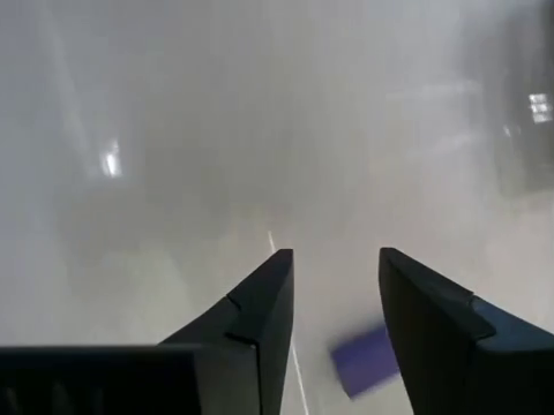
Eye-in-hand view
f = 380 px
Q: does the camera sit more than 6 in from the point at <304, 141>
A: yes
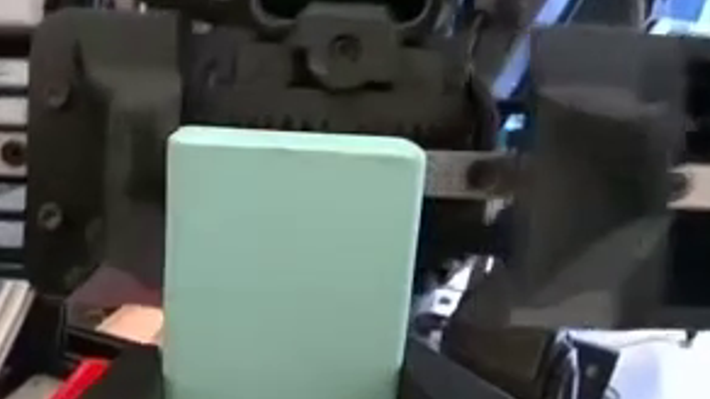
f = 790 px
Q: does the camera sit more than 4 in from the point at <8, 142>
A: yes
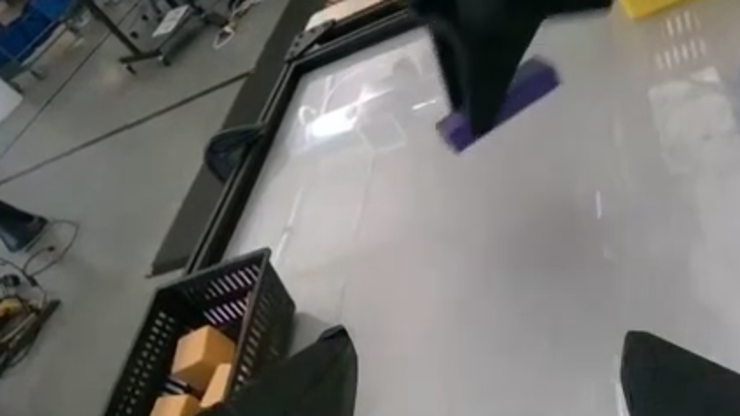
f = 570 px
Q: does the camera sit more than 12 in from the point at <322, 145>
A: yes
